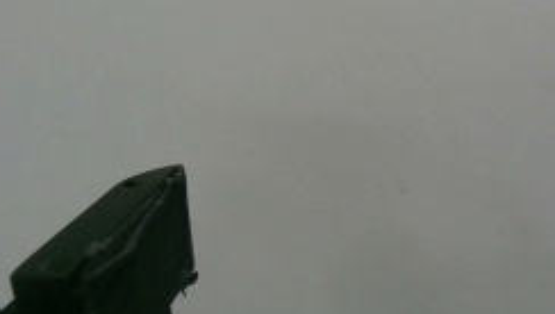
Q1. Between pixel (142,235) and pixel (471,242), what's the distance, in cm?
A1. 10.6 cm.

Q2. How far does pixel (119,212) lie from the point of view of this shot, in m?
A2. 0.080 m.

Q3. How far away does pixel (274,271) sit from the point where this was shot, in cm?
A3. 15.1 cm.

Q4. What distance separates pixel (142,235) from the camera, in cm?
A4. 7.9 cm.

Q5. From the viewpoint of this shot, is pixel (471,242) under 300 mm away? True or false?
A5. True.

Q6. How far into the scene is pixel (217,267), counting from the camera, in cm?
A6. 15.4 cm.

